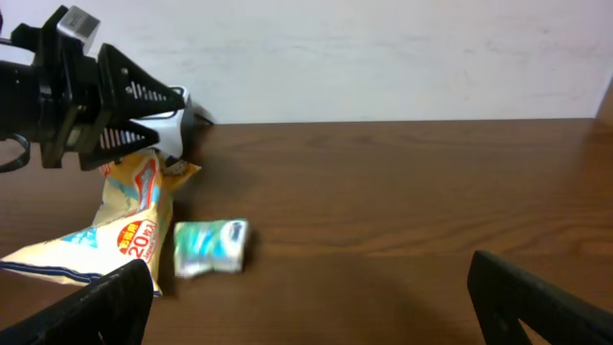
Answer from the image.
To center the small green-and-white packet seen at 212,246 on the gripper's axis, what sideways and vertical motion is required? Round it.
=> 9 centimetres to the left / 12 centimetres down
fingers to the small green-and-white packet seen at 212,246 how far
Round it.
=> 22 centimetres
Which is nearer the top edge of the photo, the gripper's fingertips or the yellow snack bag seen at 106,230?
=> the yellow snack bag seen at 106,230
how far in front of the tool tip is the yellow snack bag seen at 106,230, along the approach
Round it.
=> 16 centimetres
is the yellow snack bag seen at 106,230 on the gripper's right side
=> no
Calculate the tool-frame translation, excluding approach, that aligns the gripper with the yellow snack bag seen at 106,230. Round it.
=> 18 centimetres to the left / 9 centimetres down
